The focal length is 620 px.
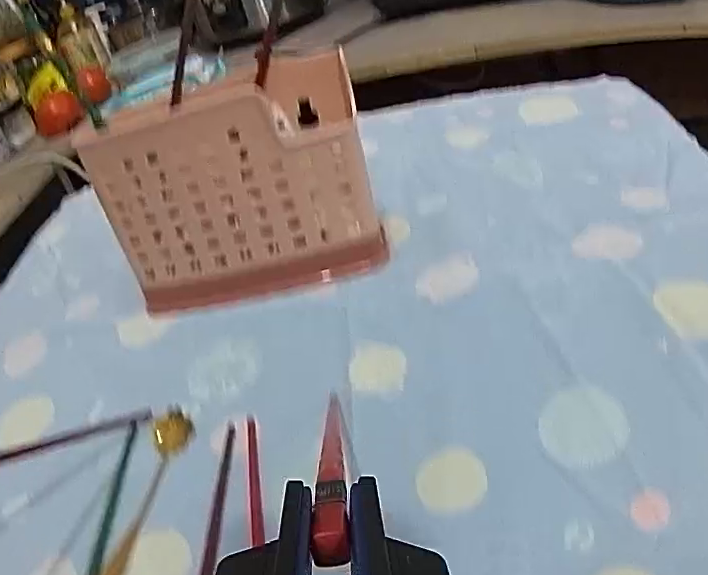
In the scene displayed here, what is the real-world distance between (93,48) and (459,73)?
0.80m

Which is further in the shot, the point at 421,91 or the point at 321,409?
the point at 421,91

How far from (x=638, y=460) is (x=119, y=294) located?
406 mm

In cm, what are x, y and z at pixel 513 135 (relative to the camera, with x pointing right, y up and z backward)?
(14.7, 14.2, -55.1)

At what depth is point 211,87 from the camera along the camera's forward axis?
41.8cm

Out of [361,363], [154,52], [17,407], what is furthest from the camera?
[154,52]

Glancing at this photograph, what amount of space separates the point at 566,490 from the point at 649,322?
121 mm

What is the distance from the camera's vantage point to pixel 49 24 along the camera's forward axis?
117.1 centimetres

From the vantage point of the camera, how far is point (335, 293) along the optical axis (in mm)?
416

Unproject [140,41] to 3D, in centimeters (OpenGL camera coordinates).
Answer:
(-44.2, 52.9, -118.5)

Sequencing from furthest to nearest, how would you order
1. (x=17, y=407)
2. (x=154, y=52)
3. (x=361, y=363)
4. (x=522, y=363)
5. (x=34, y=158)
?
(x=154, y=52), (x=34, y=158), (x=17, y=407), (x=361, y=363), (x=522, y=363)

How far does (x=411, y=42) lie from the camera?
801mm

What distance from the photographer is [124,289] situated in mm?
493

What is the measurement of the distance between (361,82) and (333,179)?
440 millimetres

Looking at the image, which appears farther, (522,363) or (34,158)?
(34,158)

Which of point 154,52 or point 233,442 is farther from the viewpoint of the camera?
point 154,52

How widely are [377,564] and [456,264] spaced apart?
338 millimetres

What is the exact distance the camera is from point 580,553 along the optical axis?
0.23 metres

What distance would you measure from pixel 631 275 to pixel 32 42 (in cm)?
129.9

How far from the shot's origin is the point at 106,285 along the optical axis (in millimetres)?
508

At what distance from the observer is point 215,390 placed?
1.213ft

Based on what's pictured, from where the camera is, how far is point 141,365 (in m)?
0.41

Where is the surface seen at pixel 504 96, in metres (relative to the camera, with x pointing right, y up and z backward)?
(0.163, 0.209, -0.638)
